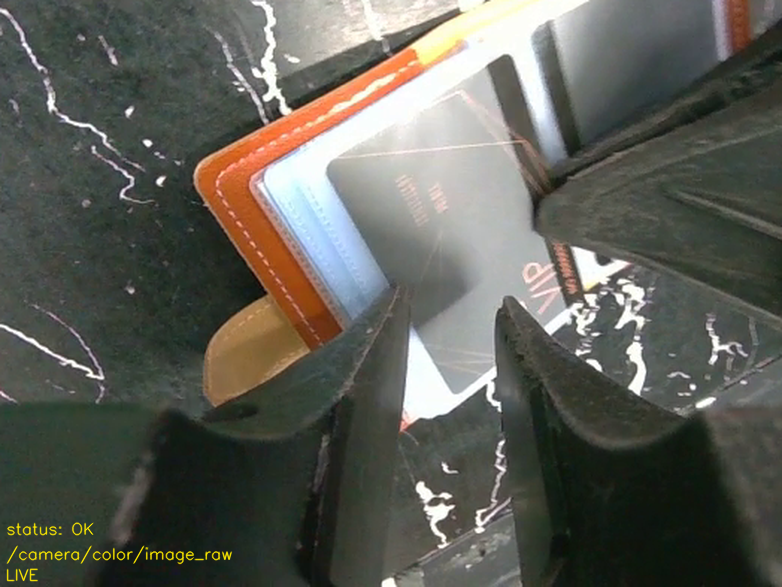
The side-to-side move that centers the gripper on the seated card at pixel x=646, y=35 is 2 inches right.
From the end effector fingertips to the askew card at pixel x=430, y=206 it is 1 inch.
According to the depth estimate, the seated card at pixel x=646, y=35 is 6 inches from the camera.
